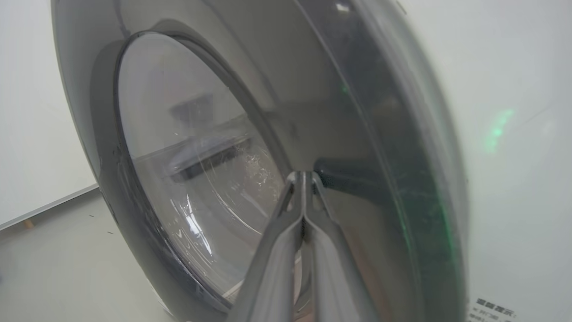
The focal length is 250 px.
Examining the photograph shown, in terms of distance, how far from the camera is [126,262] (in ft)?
2.310

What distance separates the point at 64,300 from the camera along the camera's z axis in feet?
1.963

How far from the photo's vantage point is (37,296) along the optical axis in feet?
1.972

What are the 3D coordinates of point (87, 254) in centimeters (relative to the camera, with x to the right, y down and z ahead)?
(-57.1, 26.9, 72.4)

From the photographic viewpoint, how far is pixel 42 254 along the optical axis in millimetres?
712

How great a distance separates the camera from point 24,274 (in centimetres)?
64.9

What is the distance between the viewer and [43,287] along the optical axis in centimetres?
62.2

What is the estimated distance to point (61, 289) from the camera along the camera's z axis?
0.623 metres

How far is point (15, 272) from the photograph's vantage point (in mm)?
654

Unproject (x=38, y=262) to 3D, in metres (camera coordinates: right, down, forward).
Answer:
(-0.689, 0.284, 0.688)

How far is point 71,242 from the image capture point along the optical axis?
2.486 feet
